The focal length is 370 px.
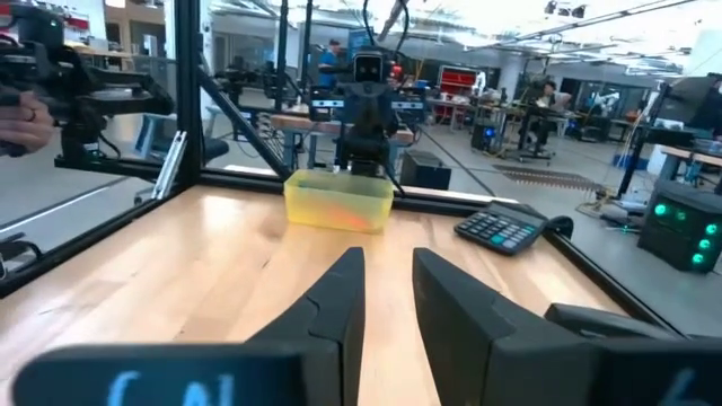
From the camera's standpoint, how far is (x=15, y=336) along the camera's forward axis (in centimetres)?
30.9

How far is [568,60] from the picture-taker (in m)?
4.790

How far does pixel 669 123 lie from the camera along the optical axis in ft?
10.744

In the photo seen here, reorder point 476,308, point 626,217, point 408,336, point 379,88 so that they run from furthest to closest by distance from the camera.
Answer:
point 626,217, point 379,88, point 408,336, point 476,308

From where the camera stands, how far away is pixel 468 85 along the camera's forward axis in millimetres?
5020

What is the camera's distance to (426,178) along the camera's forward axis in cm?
274.5

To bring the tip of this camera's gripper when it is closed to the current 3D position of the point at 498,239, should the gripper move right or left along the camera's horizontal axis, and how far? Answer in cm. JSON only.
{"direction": "right", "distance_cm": 22.2}

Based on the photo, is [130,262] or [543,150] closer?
[130,262]

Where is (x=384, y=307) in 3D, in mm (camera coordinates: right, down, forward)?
(26, 121, 419)

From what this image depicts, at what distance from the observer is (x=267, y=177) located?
0.786 meters

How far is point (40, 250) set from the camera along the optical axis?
1.363 feet

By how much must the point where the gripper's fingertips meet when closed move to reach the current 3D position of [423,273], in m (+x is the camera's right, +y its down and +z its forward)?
(0.006, 0.000, -0.015)

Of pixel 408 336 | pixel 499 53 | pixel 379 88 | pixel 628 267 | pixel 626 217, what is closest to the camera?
pixel 408 336

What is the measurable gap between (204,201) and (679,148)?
3898mm

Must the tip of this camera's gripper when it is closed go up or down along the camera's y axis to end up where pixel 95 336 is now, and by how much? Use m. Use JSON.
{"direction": "down", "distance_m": 0.101}

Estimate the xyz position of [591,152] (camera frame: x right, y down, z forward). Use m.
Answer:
(3.137, -0.667, 4.931)

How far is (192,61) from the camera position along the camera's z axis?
66.3cm

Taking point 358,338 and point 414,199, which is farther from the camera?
point 414,199

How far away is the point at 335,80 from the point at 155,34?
4.942m

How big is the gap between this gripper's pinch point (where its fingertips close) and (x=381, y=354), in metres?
0.267

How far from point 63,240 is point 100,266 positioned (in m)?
0.081

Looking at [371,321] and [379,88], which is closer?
[371,321]

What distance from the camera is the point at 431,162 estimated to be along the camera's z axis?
2.853 metres

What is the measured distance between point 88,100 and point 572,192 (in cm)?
479.2

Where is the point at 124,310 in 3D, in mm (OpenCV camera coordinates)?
(-234, 108, 357)

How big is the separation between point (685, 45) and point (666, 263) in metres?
3.118

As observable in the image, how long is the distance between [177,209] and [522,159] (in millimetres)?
5147
